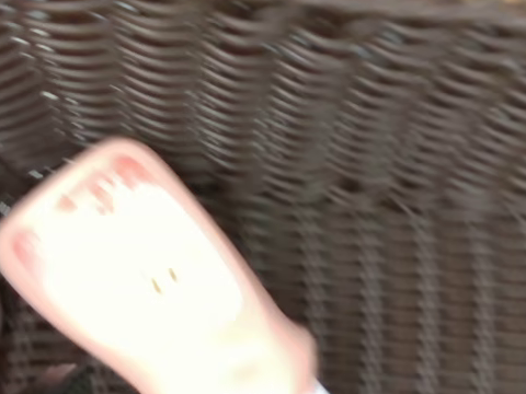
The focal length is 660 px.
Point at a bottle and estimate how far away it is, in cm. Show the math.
Pixel: (111, 248)
Edges: (126, 379), (251, 271)
Size in the image = √((251 − 126)² + (379 − 271)²) = 165 px
True size ≈ 4.7 cm
Distance from the camera = focal length × true size / size in the image = 660 × 4.7 / 165 = 18.8 cm
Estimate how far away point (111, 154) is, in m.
0.19
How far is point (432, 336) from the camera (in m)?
0.23
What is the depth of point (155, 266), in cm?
18.6
